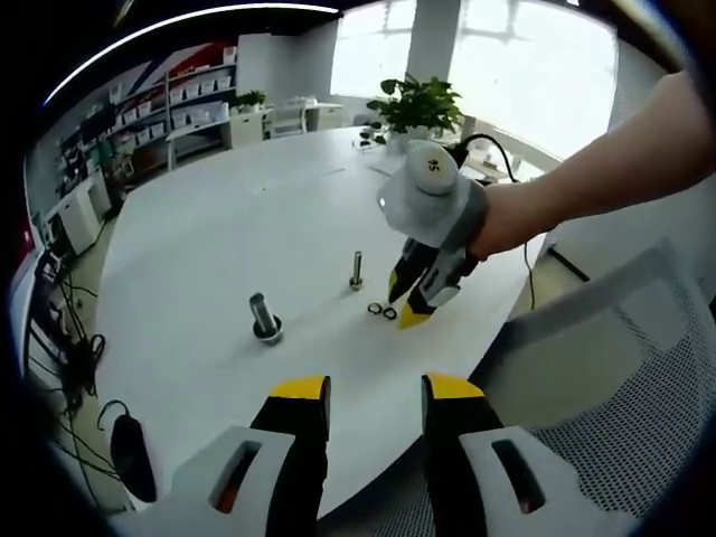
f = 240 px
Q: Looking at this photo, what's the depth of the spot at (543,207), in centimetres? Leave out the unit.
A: 16.2
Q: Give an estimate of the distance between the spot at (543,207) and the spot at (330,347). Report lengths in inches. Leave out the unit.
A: 10.5
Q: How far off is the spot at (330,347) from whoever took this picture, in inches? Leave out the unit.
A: 10.4
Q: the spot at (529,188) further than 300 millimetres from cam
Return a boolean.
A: False
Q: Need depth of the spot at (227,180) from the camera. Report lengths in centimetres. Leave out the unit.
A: 57.7
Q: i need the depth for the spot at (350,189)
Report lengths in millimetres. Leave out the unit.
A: 565
